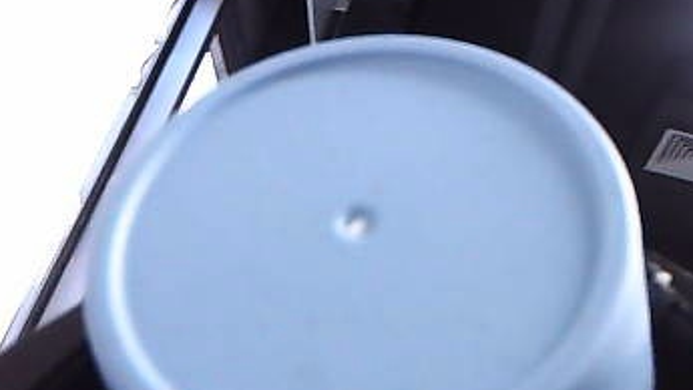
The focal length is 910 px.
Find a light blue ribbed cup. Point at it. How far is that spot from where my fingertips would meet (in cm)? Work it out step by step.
Where the fingertips would meet: at (398, 284), depth: about 13.3 cm
Light blue ribbed cup: at (368, 300), depth: about 9.1 cm
Forward = object depth - fingertip depth = 9.1 - 13.3 = -4.2 cm
Right of the fingertips: about -0.3 cm
Down from the fingertips: about -0.7 cm
Distance = sqrt(forward^2 + right^2 + down^2) = sqrt((-4.2)^2 + (-0.3)^2 + (-0.7)^2) = 4.3 cm
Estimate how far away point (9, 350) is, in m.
0.10
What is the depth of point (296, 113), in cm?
10.9
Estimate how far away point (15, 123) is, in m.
1.23
